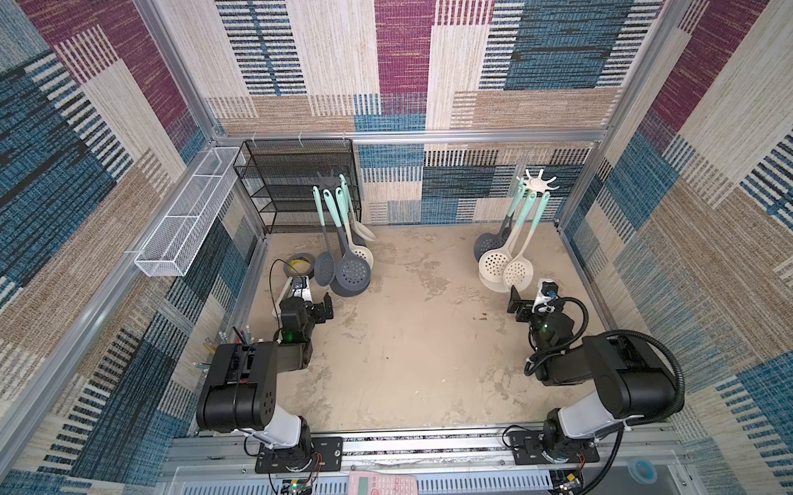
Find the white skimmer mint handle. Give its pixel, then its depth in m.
(364, 232), 1.065 m
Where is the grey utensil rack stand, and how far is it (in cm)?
(329, 182), 76.2 cm
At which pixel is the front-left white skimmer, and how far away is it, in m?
(361, 255), 0.955 m
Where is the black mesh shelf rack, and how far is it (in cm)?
(280, 174), 108.2 cm
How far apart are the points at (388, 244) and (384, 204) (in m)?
0.153
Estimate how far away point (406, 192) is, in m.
1.152
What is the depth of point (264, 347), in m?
0.505
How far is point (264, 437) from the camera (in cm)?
53.3
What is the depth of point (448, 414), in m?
0.807
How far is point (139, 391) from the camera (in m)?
0.683
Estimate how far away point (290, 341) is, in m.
0.746
